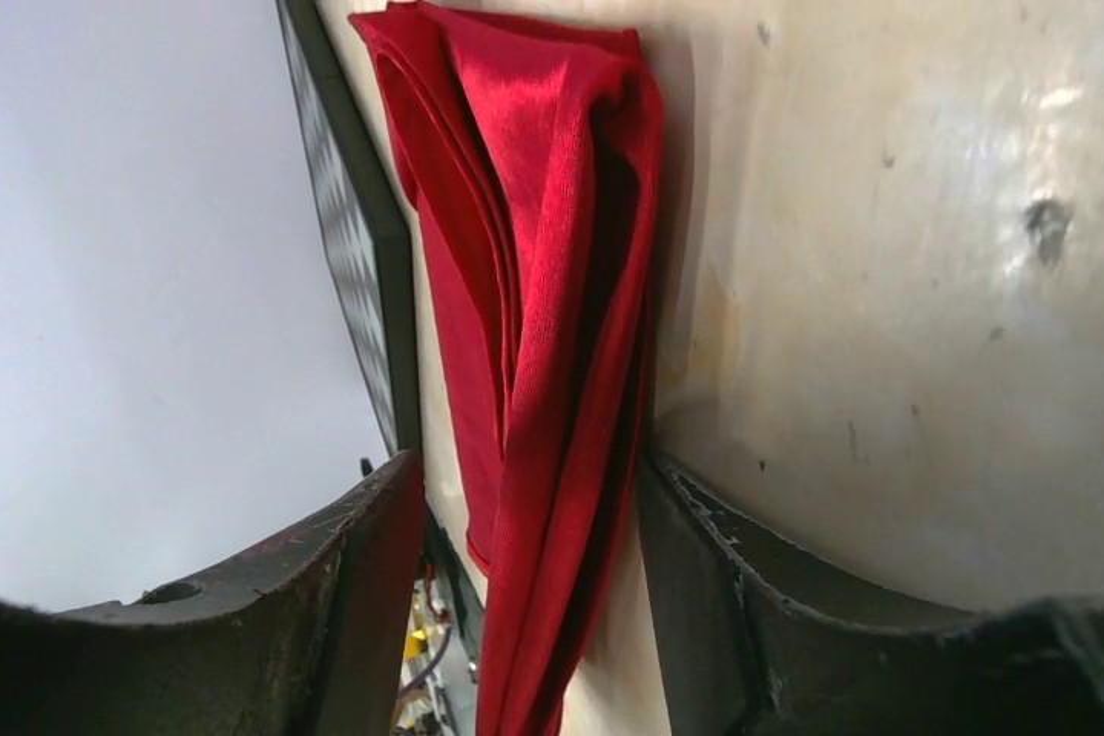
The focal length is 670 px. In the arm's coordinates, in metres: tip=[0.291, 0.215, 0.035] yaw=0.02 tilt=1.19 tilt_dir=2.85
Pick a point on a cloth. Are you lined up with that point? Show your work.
Cloth: pixel (519, 95)
Spot straight below the gripper: (531, 463)
Offset right in the image ≈ -0.023 m
Offset up in the image ≈ 0.073 m
Image right, in the arm's axes = (cos(yaw), sin(yaw)) = (cos(0.02), sin(0.02)) = (1.000, 0.020)
Image up, in the arm's axes = (-sin(yaw), cos(yaw)) = (-0.020, 1.000)
Move = offset right × image right + offset up × image up = -0.023 × (1.000, 0.020) + 0.073 × (-0.020, 1.000) = (-0.024, 0.073) m
Goal = tip + move = (0.291, 0.215) + (-0.024, 0.073) = (0.267, 0.288) m
Distance to move = √((-0.024)² + 0.073²) = 0.077 m
Lined up (within 0.02 m)? 0.077 ≥ 0.02, so no
